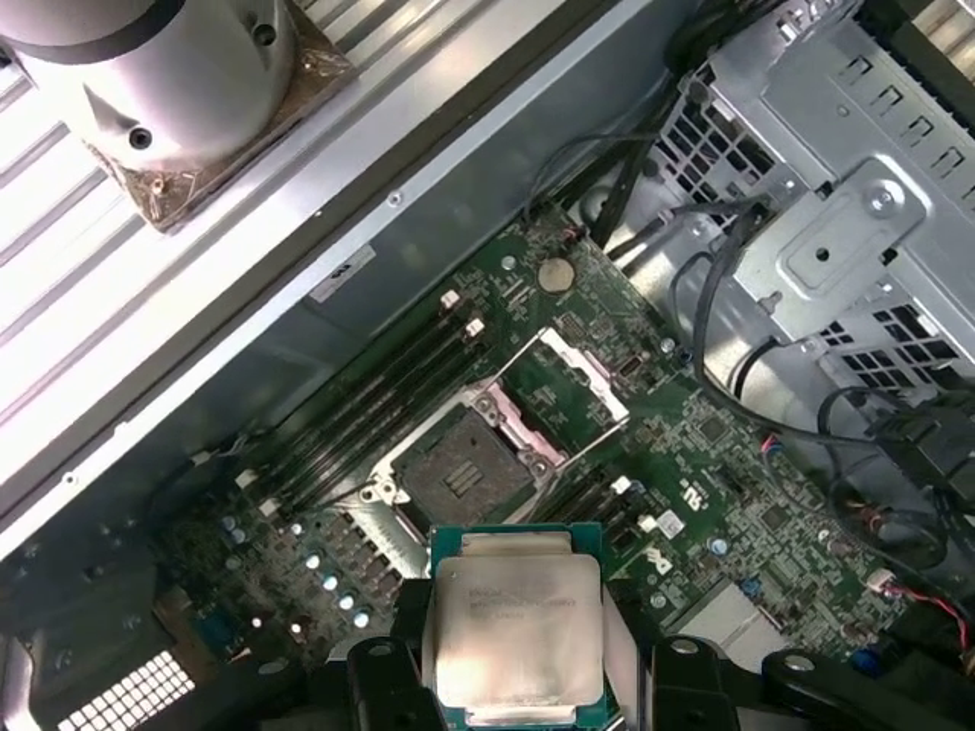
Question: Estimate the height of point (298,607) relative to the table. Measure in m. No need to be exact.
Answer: 0.02 m

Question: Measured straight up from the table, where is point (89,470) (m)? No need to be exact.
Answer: 0.17 m

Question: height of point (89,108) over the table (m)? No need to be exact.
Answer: 0.06 m

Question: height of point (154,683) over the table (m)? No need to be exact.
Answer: 0.08 m

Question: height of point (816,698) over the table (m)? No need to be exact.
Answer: 0.25 m

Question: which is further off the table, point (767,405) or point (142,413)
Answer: point (142,413)

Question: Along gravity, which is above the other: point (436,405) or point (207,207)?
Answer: point (436,405)

